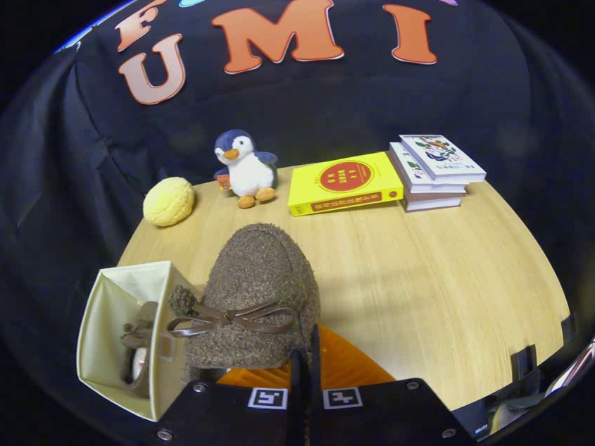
Q: Camera distance of the brown shoe @ (137, 344) (inches)? Round it. Don't use digits.
A: Eleven inches
Q: I'd like the distance from the camera to the fuzzy dark-brown shoe @ (259, 288). Report lengths in inches. Round it. Don't use digits.
A: Five inches
Q: How much distance separates the camera from the yellow book (inches)? Round it. Don't use digits.
A: Twenty-one inches
Q: Please tell me how long the yellow book is. Report lengths in inches. Round it. Don't use digits.
A: Eleven inches
Q: What is the distance between the camera and the table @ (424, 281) (inches)? Round it. Don't use digits.
A: Fifteen inches
